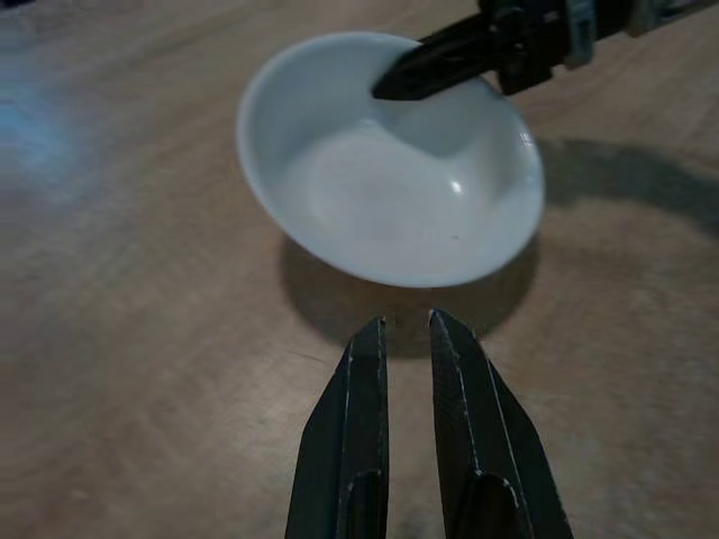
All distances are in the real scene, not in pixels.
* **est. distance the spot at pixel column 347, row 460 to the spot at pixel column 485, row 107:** 234 mm.
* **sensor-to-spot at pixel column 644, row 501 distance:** 190 mm.
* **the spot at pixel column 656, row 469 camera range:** 196 mm.
